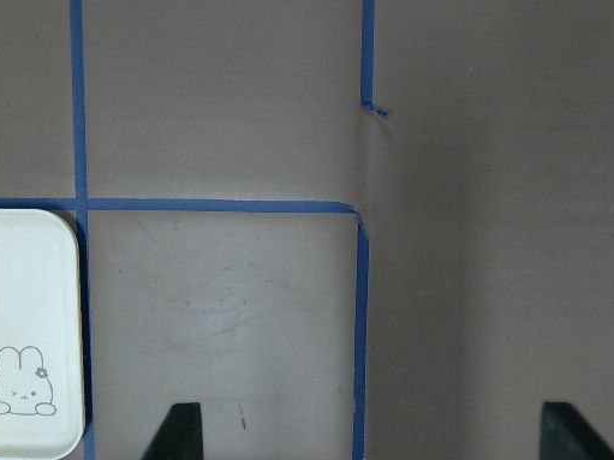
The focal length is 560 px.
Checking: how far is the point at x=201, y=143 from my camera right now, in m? Its depth is about 0.471 m.
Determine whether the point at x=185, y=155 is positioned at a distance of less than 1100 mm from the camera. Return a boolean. True
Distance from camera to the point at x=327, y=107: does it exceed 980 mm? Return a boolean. False
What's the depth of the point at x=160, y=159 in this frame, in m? It's about 0.474 m away.
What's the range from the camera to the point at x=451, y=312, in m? Maybe 0.479 m.
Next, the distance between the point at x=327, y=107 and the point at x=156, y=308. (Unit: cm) Looks like 22.7 cm.
